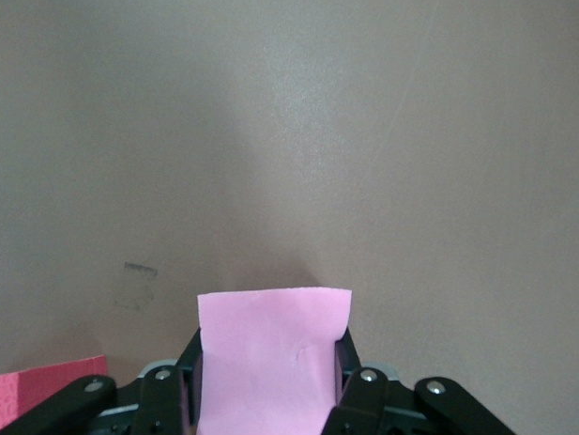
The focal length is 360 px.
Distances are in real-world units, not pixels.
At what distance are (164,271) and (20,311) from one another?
0.08 m

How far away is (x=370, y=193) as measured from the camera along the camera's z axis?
21.3cm

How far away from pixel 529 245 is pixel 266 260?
149 mm

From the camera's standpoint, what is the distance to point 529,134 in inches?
8.61

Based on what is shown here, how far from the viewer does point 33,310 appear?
0.661 ft

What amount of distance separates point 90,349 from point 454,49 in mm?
285

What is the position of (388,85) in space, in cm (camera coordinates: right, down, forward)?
(6.4, -8.5, 23.1)

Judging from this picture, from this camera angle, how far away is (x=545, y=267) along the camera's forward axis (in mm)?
198

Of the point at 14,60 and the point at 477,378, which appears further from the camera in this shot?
the point at 14,60

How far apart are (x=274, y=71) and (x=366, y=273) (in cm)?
14.0

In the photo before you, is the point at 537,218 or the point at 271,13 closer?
the point at 537,218

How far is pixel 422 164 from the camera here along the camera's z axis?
0.709ft

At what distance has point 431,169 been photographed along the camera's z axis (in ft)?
0.71

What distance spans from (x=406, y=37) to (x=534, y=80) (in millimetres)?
86

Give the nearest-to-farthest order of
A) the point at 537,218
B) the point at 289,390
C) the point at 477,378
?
the point at 289,390 < the point at 477,378 < the point at 537,218

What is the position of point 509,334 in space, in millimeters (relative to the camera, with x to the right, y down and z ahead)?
(117, 63, 190)

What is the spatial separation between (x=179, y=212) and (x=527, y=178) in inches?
8.14

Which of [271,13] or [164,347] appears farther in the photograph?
[271,13]

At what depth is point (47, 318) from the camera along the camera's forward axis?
200mm

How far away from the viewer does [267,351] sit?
0.451 ft

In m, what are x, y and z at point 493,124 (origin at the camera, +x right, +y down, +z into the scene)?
(0.126, -0.058, 0.221)

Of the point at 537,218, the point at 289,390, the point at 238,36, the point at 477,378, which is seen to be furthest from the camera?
the point at 238,36

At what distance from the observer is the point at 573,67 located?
23.0 cm
